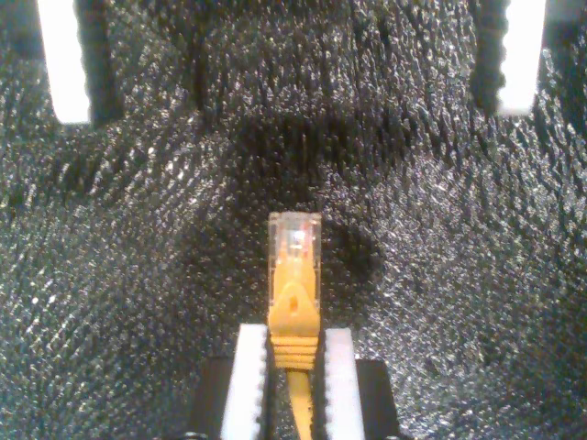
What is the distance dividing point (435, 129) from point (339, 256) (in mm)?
109

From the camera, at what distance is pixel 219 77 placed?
0.390 metres

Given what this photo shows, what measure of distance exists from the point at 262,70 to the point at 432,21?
0.121m

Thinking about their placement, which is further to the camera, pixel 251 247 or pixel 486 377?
pixel 251 247

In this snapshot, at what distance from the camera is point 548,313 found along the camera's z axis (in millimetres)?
381

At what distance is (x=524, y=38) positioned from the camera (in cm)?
38.4

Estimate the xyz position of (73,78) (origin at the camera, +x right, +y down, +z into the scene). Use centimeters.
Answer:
(-15.7, -9.7, 39.2)

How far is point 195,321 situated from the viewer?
15.15 inches

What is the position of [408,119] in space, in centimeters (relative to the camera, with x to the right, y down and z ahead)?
(7.5, -6.8, 38.6)

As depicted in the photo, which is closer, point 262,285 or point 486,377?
point 486,377

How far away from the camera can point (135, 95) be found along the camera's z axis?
15.40 inches

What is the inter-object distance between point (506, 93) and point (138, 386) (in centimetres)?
32.2

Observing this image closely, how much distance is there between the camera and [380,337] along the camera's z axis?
382mm

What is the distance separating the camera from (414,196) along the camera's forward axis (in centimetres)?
38.6

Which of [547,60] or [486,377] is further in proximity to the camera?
[547,60]

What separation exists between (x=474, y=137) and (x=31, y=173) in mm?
308

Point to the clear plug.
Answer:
[293, 239]

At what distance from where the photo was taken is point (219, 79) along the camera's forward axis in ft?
1.279
